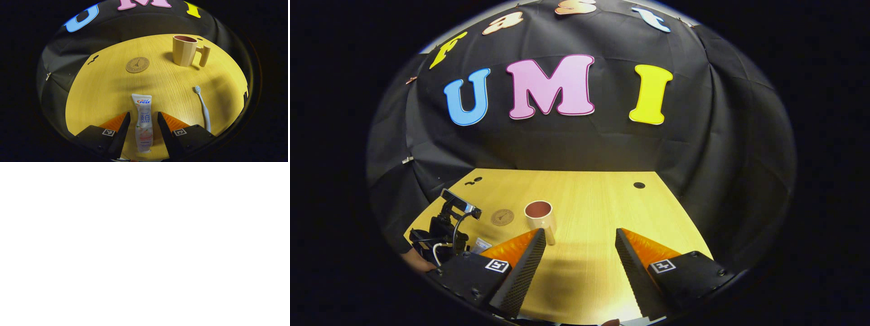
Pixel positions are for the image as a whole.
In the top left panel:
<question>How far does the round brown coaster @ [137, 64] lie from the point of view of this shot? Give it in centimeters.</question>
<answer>Somewhere near 26.6cm.</answer>
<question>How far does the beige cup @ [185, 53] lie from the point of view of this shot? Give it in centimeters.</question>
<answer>Somewhere near 17.2cm.</answer>
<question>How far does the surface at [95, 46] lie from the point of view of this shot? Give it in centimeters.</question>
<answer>Somewhere near 43.1cm.</answer>
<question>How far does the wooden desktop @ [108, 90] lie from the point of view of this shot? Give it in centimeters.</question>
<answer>Somewhere near 22.3cm.</answer>
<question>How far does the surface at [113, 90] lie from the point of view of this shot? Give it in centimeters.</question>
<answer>Somewhere near 21.7cm.</answer>
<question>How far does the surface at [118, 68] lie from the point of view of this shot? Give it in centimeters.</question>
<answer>Somewhere near 28.0cm.</answer>
